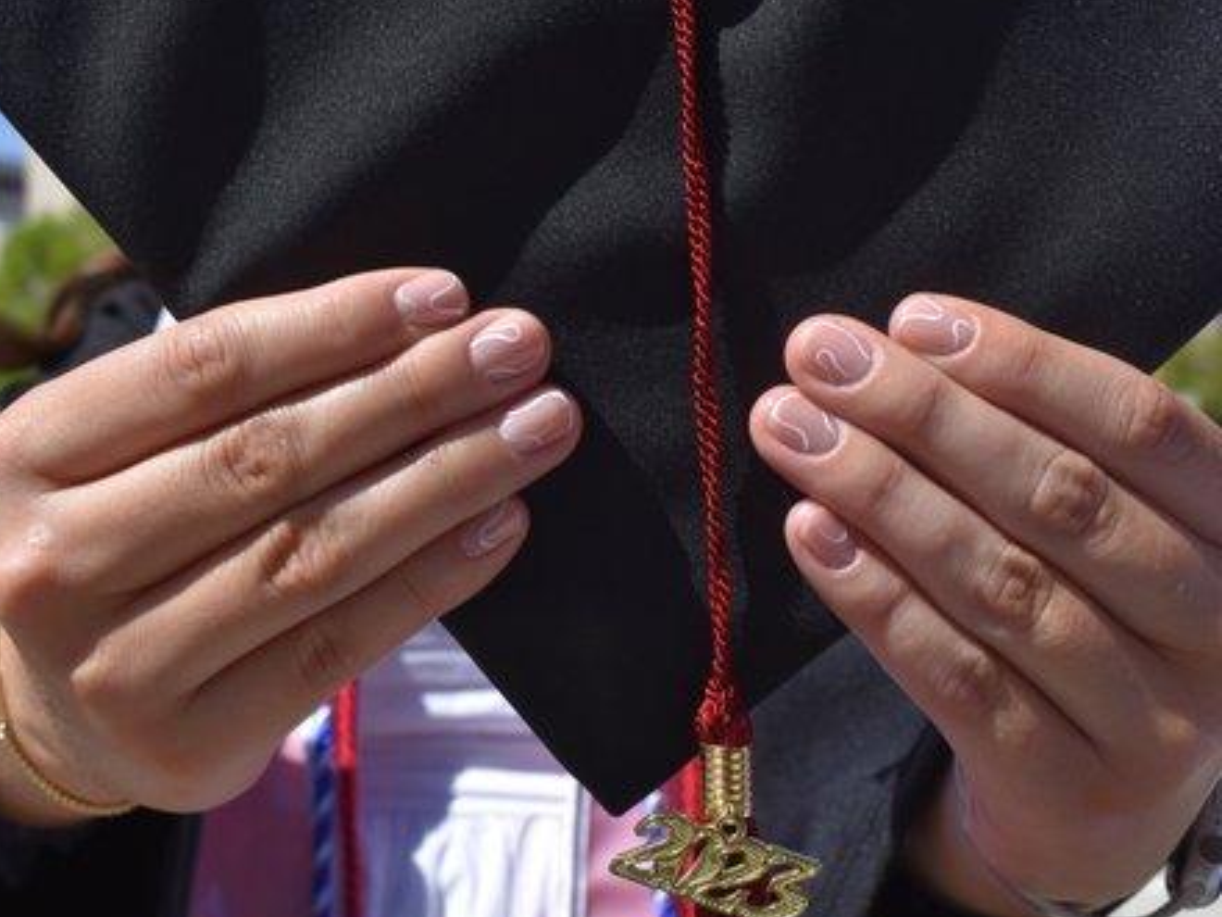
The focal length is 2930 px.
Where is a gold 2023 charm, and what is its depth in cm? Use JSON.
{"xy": [720, 851], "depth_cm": 49.7}
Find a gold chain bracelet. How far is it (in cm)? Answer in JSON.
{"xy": [18, 746], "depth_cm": 55.4}
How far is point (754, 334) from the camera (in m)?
0.511
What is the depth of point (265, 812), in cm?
64.8
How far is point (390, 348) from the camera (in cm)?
47.5
